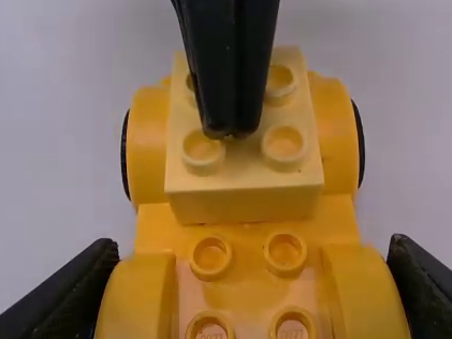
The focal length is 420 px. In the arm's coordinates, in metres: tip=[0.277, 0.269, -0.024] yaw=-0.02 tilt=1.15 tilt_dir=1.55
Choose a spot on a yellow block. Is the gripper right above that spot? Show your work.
Yellow block: pixel (260, 177)
Spot straight below the gripper: (251, 261)
Gap right in the image ≈ 0.002 m
Gap up in the image ≈ 0.009 m
Image right, in the arm's axes = (cos(yaw), sin(yaw)) = (cos(-0.02), sin(-0.02)) = (1.000, -0.020)
Image up, in the arm's axes = (-sin(yaw), cos(yaw)) = (0.020, 1.000)
Move = gap right × image right + gap up × image up = 0.002 × (1.000, -0.020) + 0.009 × (0.020, 1.000) = (0.002, 0.009) m
Target = tip + move = (0.277, 0.269) + (0.002, 0.009) = (0.279, 0.278) m
Distance to move = √(0.002² + 0.009²) = 0.009 m
Lined up (within 0.02 m)? 0.009 < 0.02, so yes
